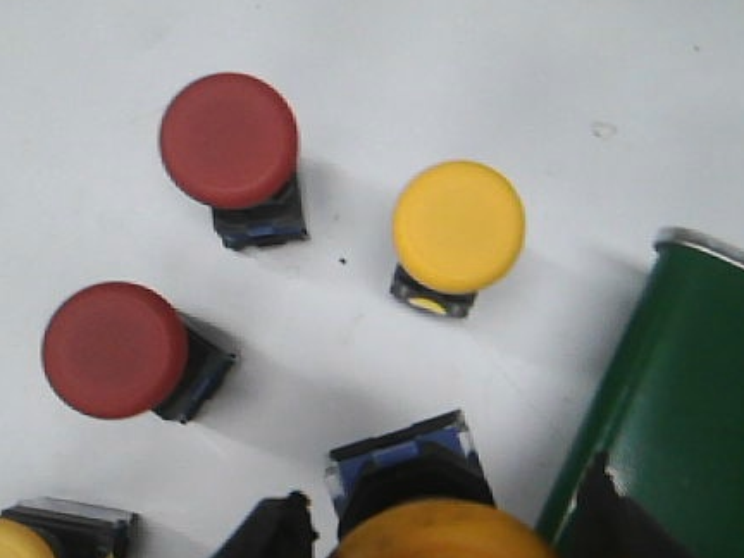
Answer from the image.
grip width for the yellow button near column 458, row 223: 3.7 cm
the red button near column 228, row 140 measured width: 3.7 cm
